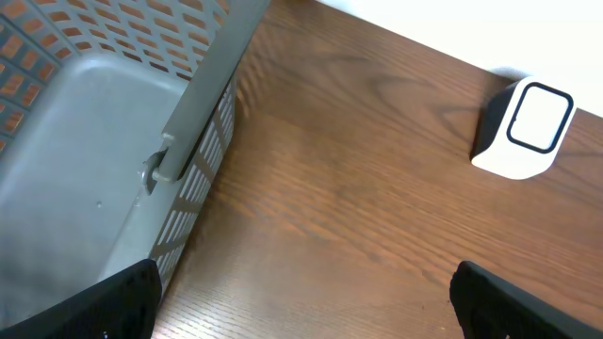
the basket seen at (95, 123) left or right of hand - Left
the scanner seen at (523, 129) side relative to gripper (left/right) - Right
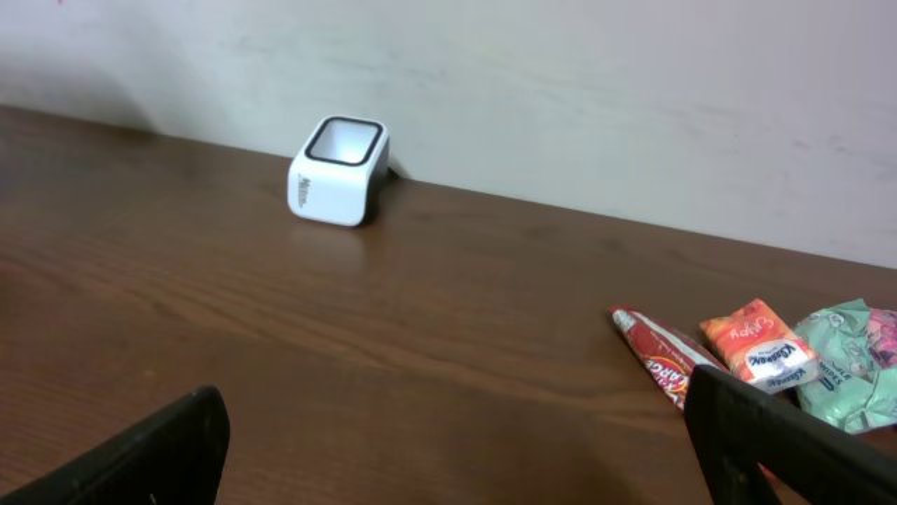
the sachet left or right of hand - Right
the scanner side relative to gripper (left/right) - Left
